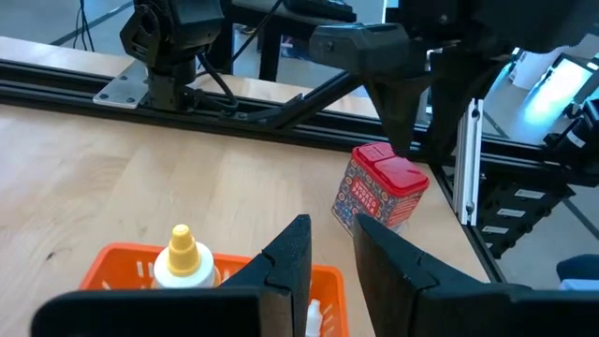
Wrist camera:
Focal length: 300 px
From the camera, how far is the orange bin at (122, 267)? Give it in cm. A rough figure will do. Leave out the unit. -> 19
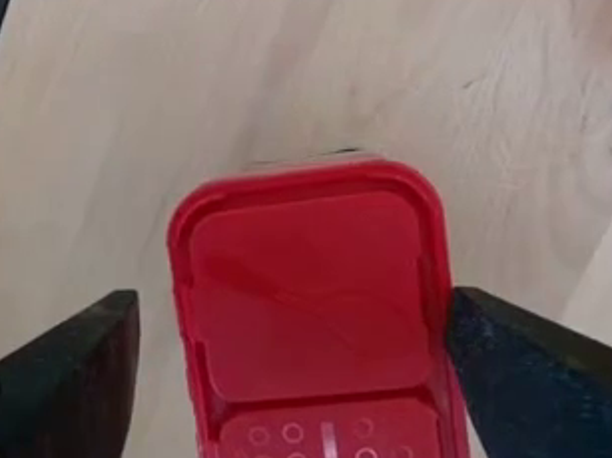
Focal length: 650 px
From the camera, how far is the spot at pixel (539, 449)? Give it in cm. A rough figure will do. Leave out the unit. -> 9
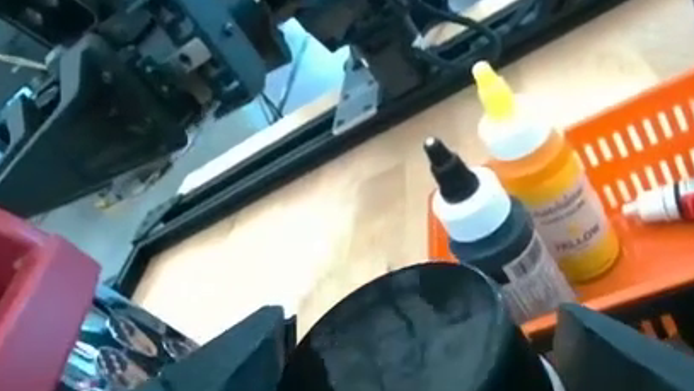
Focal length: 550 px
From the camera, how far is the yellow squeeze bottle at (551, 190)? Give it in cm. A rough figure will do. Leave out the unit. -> 23
